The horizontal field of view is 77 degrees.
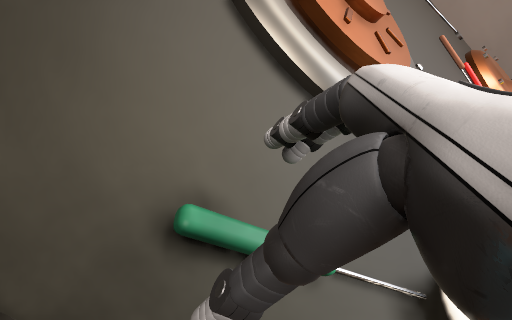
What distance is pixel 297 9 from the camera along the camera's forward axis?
1.415ft

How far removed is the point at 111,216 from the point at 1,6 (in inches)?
5.64

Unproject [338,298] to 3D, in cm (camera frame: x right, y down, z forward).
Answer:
(6.4, 10.7, 24.9)

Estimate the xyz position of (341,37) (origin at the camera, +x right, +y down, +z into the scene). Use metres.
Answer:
(0.104, -0.149, 0.393)

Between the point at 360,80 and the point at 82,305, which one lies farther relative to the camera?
the point at 82,305

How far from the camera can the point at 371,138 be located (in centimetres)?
8.6

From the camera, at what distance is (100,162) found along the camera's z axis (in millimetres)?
185

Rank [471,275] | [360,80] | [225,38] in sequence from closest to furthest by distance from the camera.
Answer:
[471,275] < [360,80] < [225,38]

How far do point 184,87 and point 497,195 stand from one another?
0.230 meters

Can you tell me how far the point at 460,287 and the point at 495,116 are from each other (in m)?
0.034

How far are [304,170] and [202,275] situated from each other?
14.3 cm

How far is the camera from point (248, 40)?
342mm

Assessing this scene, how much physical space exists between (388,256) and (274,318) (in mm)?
160

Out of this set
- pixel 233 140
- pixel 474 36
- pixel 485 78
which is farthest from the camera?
pixel 474 36

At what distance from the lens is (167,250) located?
18.5 cm

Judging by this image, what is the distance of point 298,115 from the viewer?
16.8 cm

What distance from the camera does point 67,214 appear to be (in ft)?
0.533

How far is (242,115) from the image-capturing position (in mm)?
280

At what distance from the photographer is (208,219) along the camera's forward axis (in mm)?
192

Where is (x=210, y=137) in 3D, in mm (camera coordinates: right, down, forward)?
(-35, -17, 245)

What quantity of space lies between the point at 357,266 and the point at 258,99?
174mm

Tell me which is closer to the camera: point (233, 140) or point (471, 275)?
point (471, 275)
